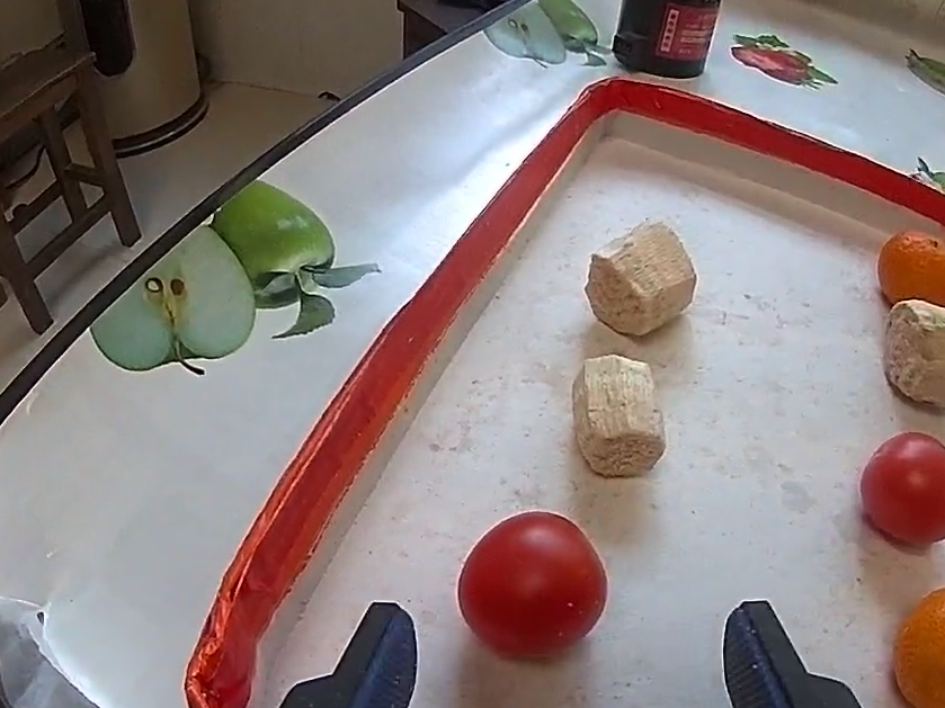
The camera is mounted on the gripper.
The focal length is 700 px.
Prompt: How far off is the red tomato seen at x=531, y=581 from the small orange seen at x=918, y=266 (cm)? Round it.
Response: Somewhere around 20cm.

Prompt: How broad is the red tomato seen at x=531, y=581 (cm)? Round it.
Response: Around 3cm, I'd say.

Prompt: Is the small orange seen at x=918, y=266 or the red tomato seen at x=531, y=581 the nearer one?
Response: The red tomato, it seems.

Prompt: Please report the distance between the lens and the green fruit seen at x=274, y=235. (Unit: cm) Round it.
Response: 22cm, roughly.

